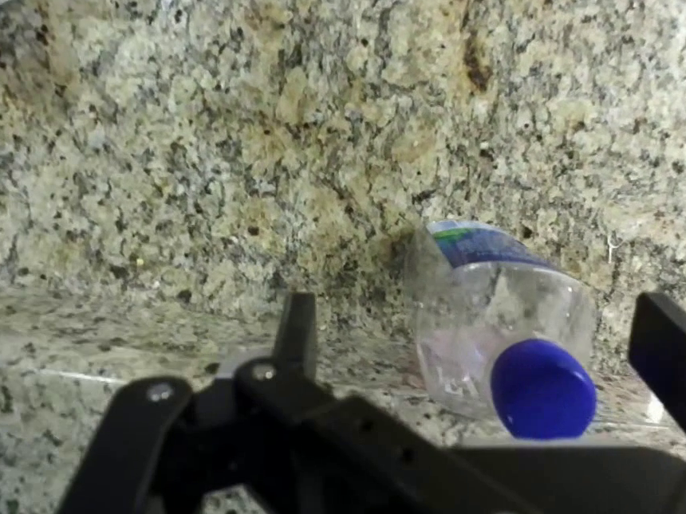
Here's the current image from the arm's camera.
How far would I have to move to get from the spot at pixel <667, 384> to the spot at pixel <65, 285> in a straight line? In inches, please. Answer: 12.8 inches
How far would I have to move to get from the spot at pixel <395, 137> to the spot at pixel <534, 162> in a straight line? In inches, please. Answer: 3.2 inches
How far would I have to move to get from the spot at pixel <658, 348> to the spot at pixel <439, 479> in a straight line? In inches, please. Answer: 3.7 inches
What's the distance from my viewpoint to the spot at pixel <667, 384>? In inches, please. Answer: 5.5 inches
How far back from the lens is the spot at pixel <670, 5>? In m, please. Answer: 0.316 metres
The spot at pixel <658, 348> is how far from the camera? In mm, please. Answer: 144 millimetres
